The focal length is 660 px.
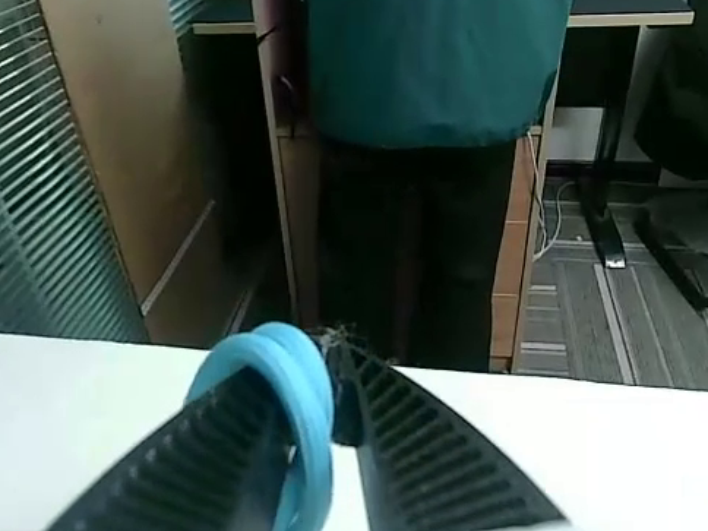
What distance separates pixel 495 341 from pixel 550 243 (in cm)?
64.3

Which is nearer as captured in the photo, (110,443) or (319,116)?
(110,443)

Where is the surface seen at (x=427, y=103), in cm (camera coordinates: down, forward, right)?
(-23.0, 92.9, 10.4)

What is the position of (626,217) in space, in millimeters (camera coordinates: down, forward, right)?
(-161, 2191, 908)

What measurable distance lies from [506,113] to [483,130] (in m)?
0.04

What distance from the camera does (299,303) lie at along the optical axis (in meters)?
1.65

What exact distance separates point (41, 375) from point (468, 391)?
0.38 metres

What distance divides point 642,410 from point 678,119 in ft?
5.00

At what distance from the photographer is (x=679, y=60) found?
175.4 centimetres

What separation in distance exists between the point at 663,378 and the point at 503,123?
0.96 meters

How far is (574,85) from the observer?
208.0 cm

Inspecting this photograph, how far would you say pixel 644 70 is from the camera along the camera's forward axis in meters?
2.06

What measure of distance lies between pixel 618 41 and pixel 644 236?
60.3 cm

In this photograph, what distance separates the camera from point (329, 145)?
1079 mm

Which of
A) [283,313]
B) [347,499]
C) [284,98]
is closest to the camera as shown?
[347,499]

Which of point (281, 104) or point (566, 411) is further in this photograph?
point (281, 104)

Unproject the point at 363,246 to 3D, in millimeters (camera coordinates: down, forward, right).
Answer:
(-34, 1163, 17)

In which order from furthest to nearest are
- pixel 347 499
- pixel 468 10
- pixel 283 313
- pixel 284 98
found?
pixel 283 313 → pixel 284 98 → pixel 468 10 → pixel 347 499

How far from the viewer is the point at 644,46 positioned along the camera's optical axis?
6.589 ft

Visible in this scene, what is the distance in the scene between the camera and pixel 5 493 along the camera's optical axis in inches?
19.61

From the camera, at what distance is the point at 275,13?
128.3 centimetres

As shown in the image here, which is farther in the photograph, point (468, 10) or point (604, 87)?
point (604, 87)

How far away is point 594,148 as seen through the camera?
7.674 ft
